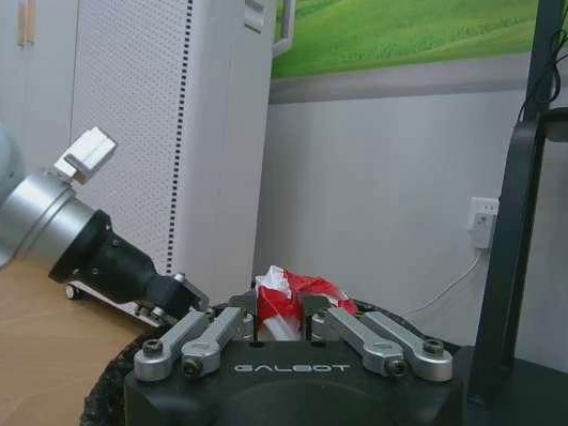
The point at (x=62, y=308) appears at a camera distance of 117.7 cm.
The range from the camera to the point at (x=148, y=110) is 99.5 cm.
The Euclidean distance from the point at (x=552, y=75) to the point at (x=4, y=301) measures 148.5 cm.
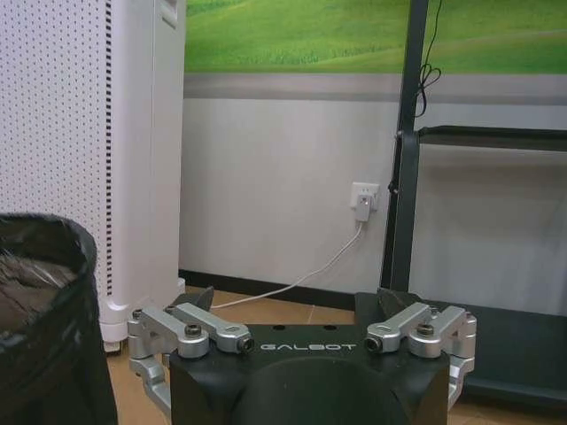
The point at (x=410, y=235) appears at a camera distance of 82.0 cm.
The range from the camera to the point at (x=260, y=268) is 124.1 cm.
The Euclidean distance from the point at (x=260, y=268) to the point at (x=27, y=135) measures 78.1 cm.
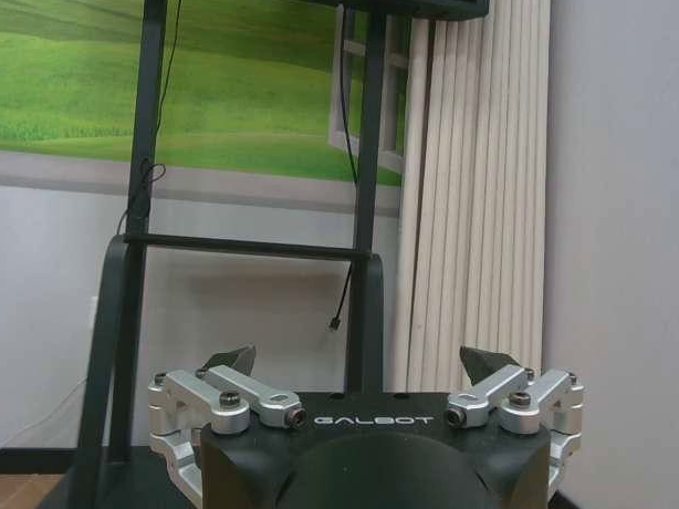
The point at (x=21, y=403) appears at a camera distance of 103.1 cm.
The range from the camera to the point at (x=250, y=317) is 111.3 cm.
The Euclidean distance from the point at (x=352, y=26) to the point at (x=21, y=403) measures 127.0 cm.
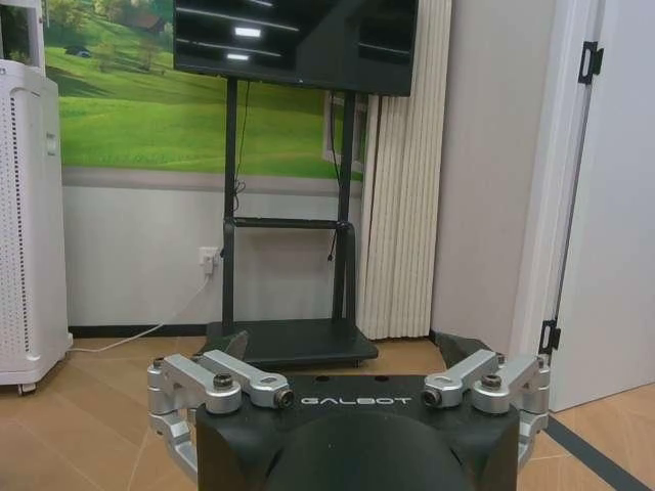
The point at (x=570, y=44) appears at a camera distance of 123.4 cm.
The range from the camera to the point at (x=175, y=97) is 172.6 cm.
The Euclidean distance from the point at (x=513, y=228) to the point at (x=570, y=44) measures 61.2 cm.
